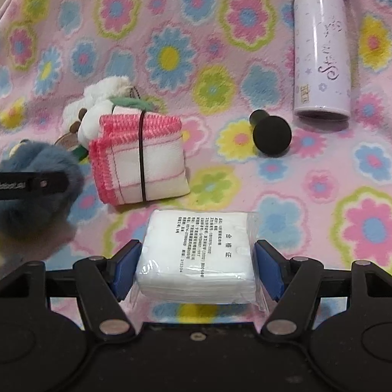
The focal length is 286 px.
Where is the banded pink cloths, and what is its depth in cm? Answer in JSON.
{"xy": [141, 165], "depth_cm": 22.3}
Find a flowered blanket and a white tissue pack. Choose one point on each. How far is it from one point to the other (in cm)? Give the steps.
Flowered blanket: pixel (364, 192), depth ≈ 20.7 cm
White tissue pack: pixel (197, 261), depth ≈ 12.1 cm
Gap across the image ≈ 13.9 cm
Depth gap = 20.7 − 12.1 = 8.6 cm
Total distance = √(gap across the image² + depth gap²) = √(13.9² + 8.6²) = 16.3 cm
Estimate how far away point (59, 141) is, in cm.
32.4
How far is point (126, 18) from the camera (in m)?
0.310
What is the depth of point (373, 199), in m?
0.199
